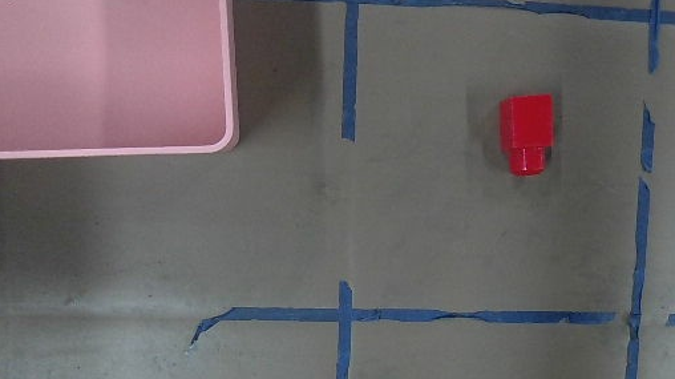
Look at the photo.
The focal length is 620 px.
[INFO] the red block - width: 3.8 cm
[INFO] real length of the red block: 5.8 cm
